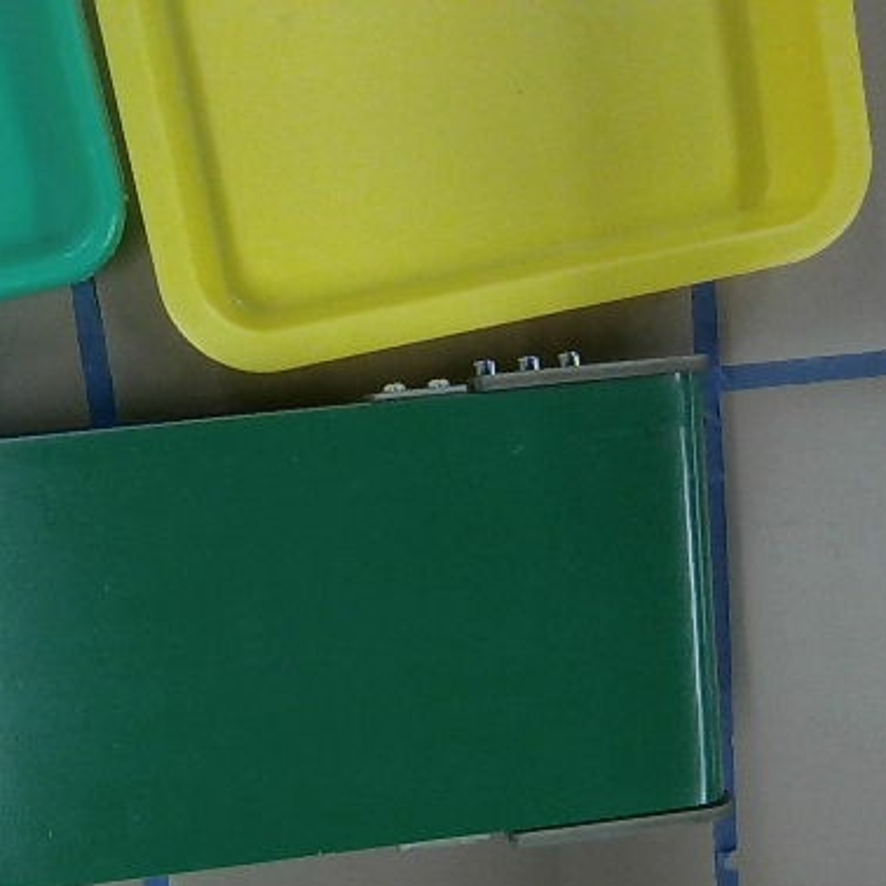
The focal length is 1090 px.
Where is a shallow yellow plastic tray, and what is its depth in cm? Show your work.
Pixel: (369, 174)
Opposite edges: (137, 185), (863, 185)
Span in pixels = 863 - 137 = 726 px
Real span: about 26.1 cm
Depth = focal length * real span / span in pixels = 1090 * 26.1 / 726 = 39.2 cm
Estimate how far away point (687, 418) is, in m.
0.362
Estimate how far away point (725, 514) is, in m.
0.439
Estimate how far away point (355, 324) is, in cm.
38.7
